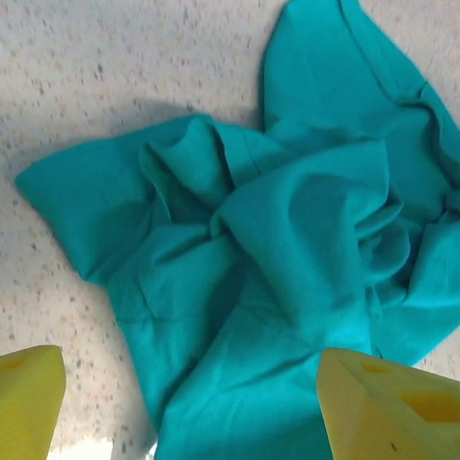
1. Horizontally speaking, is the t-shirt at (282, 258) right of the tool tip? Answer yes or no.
Yes
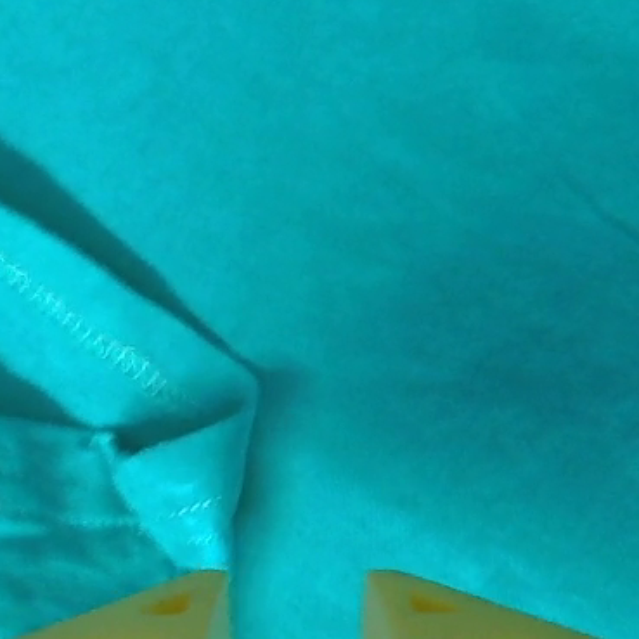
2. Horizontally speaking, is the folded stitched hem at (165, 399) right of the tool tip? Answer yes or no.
No
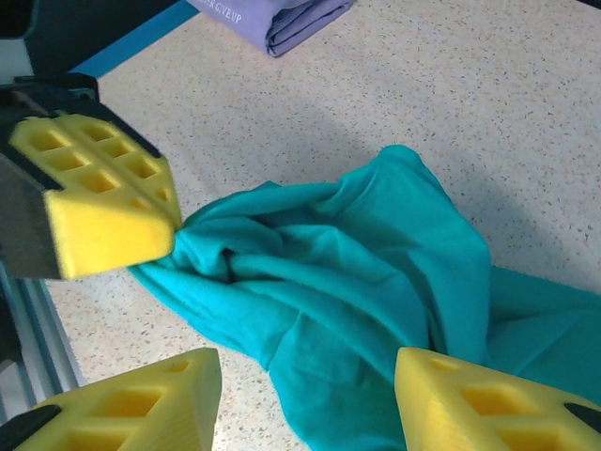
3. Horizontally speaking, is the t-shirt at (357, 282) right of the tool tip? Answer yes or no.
Yes
